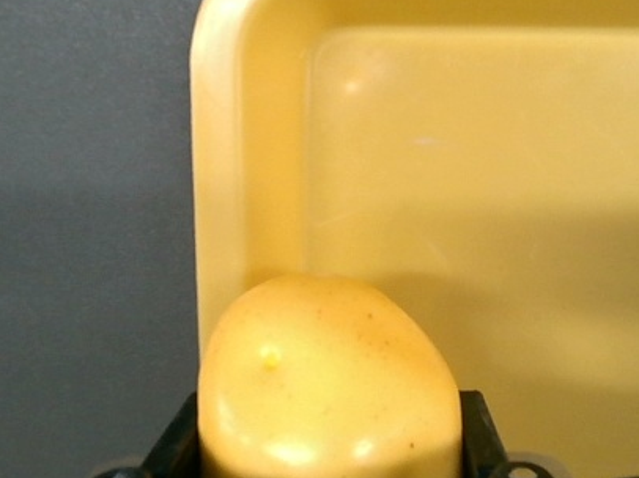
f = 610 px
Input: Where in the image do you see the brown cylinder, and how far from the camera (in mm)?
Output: no brown cylinder in view
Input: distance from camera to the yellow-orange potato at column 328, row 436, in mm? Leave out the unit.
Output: 120
